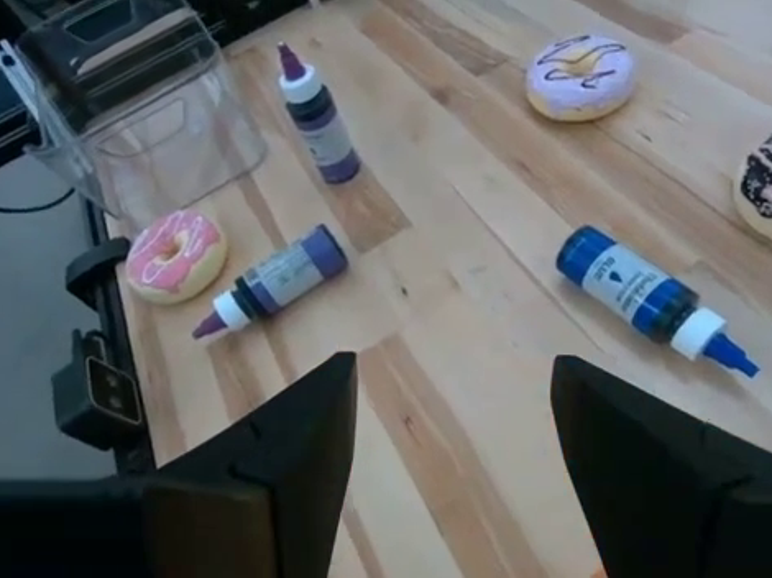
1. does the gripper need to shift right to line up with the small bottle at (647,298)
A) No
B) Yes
B)
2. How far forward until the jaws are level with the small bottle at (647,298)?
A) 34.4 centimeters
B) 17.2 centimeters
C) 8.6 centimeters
B)
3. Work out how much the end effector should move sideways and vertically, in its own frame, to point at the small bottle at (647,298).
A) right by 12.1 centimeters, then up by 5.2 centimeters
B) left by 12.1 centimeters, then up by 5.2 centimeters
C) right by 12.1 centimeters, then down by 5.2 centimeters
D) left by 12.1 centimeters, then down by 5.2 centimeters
C)
